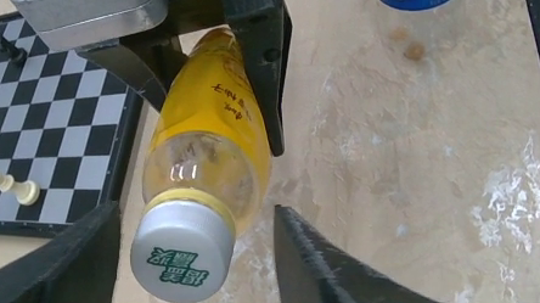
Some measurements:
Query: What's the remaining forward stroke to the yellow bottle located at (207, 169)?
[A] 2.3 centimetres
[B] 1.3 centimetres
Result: A
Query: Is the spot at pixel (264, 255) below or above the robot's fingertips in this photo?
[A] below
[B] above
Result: A
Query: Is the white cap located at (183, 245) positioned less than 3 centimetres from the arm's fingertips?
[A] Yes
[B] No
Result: A
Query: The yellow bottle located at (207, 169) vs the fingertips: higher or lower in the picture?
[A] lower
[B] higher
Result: B
